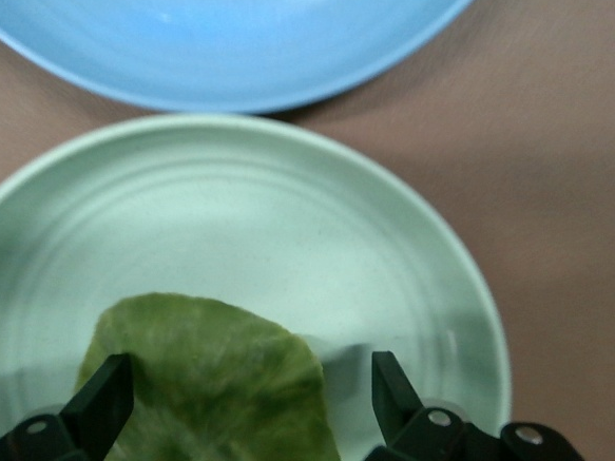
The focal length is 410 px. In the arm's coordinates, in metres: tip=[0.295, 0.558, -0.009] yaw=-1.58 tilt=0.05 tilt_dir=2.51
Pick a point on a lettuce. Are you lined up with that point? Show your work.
Lettuce: at (216, 378)
Going straight down, the gripper lands at: (253, 358)
Offset right in the picture ≈ -0.010 m
Offset up in the picture ≈ 0.007 m (measured in the arm's xy plane; from this camera angle, the point appears below the landing spot)
Picture right, in the arm's axes = (cos(yaw), sin(yaw)) = (cos(-1.58), sin(-1.58)) = (-0.009, -1.000)
Picture up, in the arm's axes = (-sin(yaw), cos(yaw)) = (1.000, -0.009)
Move = offset right · picture right + offset up · picture up = -0.010 · (-0.009, -1.000) + 0.007 · (1.000, -0.009) = (0.007, 0.010) m
Goal = tip + move = (0.295, 0.558) + (0.007, 0.010) = (0.302, 0.568) m
Distance to move = √(0.007² + 0.010²) = 0.012 m
Lined up (within 0.02 m)? 0.012 < 0.02, so yes
